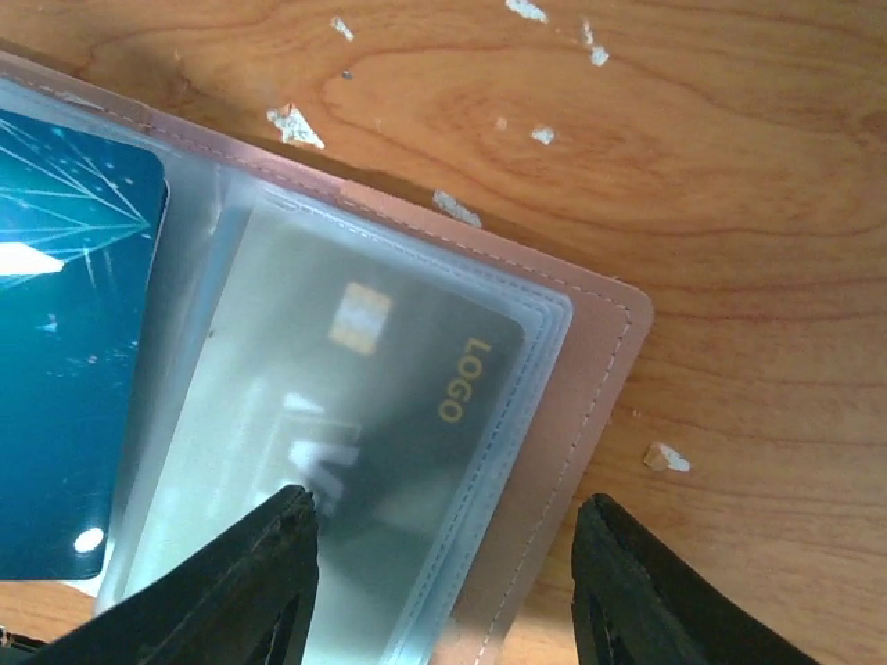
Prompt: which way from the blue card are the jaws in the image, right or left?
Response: right

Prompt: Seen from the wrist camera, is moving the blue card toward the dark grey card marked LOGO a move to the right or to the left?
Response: right

